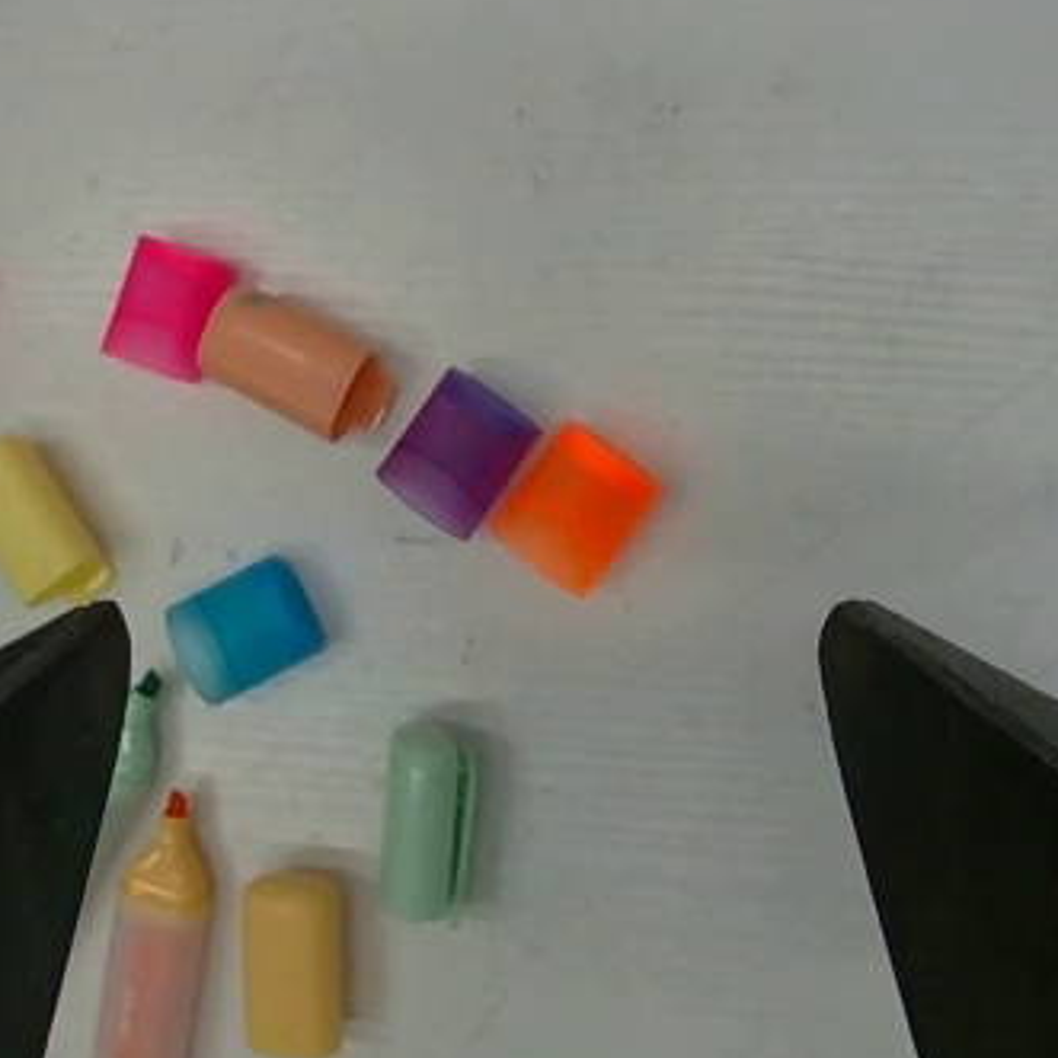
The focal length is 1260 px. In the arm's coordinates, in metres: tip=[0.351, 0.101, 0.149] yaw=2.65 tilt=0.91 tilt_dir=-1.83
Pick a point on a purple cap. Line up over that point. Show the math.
Purple cap: at (452, 458)
Spot straight below the gripper: (643, 513)
Gap right in the picture ≈ -0.042 m
Gap up in the picture ≈ 0.010 m
Picture right, in the arm's axes = (cos(yaw), sin(yaw)) = (cos(2.65), sin(2.65)) = (-0.882, 0.472)
Picture up, in the arm's axes = (-sin(yaw), cos(yaw)) = (-0.472, -0.882)
Move = gap right * picture right + gap up * picture up = -0.042 * (-0.882, 0.472) + 0.010 * (-0.472, -0.882) = (0.032, -0.029) m
New position = tip + move = (0.351, 0.101) + (0.032, -0.029) = (0.383, 0.072) m
Length of the move = sqrt(0.032^2 + (-0.029)^2) = 0.043 m
Lined up before the move (within 0.02 m)? 0.043 >= 0.02, so no
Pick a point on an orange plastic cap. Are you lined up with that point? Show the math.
Orange plastic cap: at (580, 503)
Spot straight below the gripper: (643, 513)
Gap right in the picture ≈ -0.013 m
Gap up in the picture ≈ 0.002 m
Picture right, in the arm's axes = (cos(yaw), sin(yaw)) = (cos(2.65), sin(2.65)) = (-0.882, 0.472)
Picture up, in the arm's axes = (-sin(yaw), cos(yaw)) = (-0.472, -0.882)
Move = gap right * picture right + gap up * picture up = -0.013 * (-0.882, 0.472) + 0.002 * (-0.472, -0.882) = (0.011, -0.008) m
New position = tip + move = (0.351, 0.101) + (0.011, -0.008) = (0.362, 0.093) m
Length of the move = sqrt(0.011^2 + (-0.008)^2) = 0.014 m
Lined up (within 0.02 m)? 0.014 < 0.02, so yes
